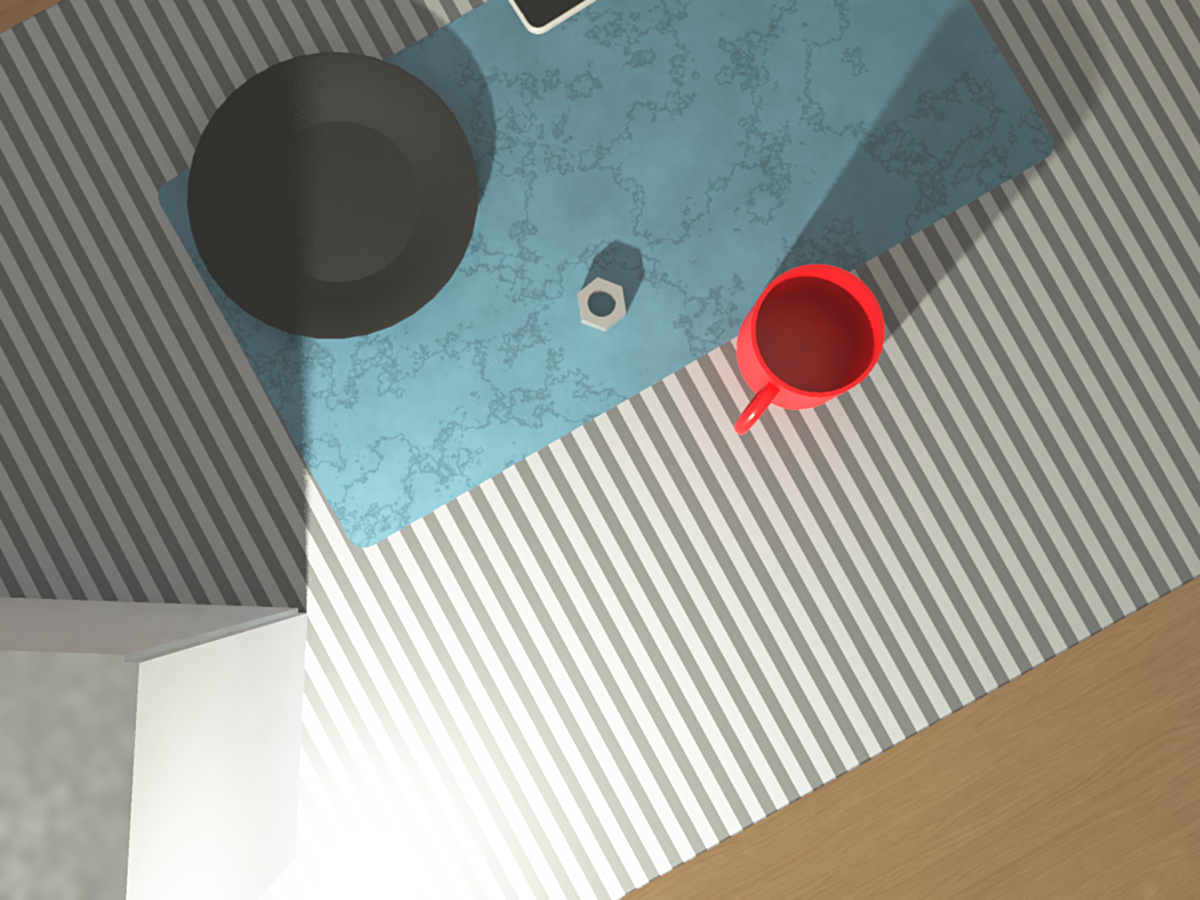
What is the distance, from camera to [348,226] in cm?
97.1

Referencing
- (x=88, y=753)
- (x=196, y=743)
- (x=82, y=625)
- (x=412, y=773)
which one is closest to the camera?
(x=88, y=753)

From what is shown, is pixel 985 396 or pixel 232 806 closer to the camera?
pixel 232 806

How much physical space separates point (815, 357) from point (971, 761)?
111.0 cm

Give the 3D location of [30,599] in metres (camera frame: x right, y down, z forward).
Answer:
(-0.401, 0.105, 0.949)

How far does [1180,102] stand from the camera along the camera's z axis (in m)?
0.982

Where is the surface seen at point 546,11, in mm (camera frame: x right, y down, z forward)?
(-39, -318, 976)

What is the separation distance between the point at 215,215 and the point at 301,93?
0.107 meters

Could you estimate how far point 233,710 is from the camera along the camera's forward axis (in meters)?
0.770

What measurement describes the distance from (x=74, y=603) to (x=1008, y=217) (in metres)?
0.714

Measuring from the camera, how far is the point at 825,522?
3.162 ft

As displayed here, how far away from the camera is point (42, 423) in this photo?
0.967m

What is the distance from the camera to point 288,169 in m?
0.973

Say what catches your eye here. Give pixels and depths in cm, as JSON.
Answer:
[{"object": "mug", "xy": [808, 340], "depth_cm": 96.7}]

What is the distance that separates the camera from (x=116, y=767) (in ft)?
1.984

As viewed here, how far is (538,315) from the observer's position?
97.2cm

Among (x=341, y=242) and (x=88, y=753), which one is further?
(x=341, y=242)

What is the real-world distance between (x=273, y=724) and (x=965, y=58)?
67.5cm
